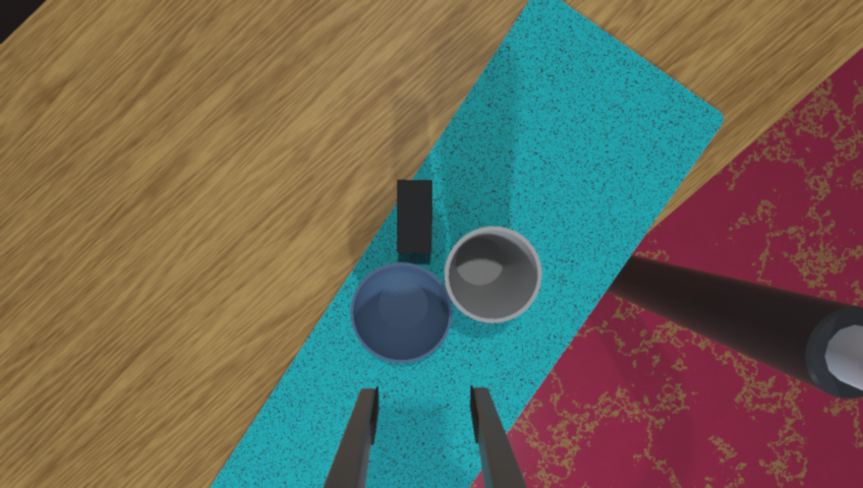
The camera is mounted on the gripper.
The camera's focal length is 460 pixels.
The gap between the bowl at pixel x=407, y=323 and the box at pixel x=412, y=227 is 0.9 centimeters.
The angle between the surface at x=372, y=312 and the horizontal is 49 degrees.
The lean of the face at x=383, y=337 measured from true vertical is 35 degrees.
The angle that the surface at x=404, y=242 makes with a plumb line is 90 degrees.
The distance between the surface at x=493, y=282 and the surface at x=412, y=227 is 10.0 centimeters.
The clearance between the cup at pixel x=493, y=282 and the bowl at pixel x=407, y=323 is 0.9 centimeters.
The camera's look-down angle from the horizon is 86 degrees.
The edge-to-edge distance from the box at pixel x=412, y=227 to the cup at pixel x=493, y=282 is 1.7 centimeters.
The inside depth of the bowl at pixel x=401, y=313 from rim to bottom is 3.6 centimeters.
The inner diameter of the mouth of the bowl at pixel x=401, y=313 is 8.5 centimeters.
